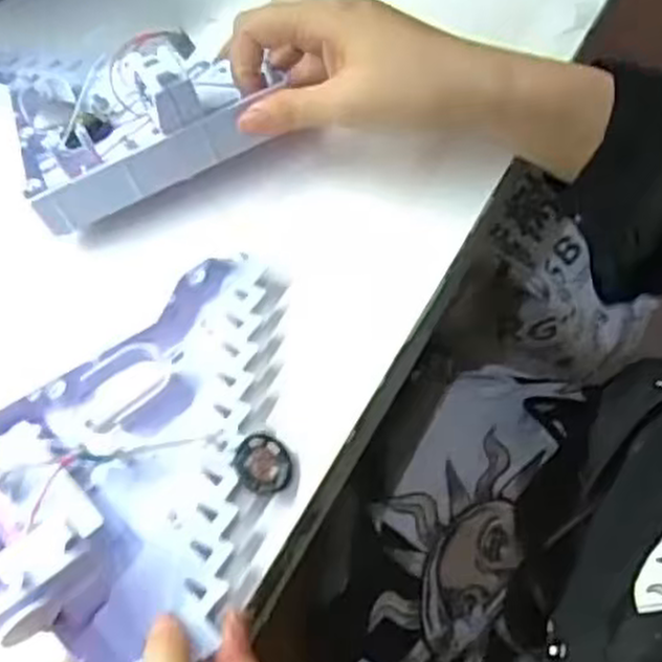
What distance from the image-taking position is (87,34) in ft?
1.743

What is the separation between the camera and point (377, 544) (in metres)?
0.543

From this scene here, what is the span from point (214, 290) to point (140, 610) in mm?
141

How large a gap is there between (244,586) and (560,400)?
299mm

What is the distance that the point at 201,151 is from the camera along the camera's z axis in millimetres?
415

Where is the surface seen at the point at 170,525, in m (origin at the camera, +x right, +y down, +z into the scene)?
(-0.062, 0.076, 0.331)

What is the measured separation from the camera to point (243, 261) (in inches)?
15.50

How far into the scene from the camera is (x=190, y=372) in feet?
1.204

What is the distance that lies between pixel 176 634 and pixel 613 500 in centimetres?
22.6

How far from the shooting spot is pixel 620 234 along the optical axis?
41.7 centimetres

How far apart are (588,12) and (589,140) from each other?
0.136 meters

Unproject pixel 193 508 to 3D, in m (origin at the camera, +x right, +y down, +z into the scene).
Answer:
(-0.054, 0.071, 0.334)

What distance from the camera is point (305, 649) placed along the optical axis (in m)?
0.511

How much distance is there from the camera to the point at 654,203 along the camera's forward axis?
1.335 feet

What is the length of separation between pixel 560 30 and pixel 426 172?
13.1 centimetres

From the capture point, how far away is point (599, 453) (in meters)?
0.436

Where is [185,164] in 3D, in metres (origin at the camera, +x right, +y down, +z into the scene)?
(-0.070, -0.082, 0.416)
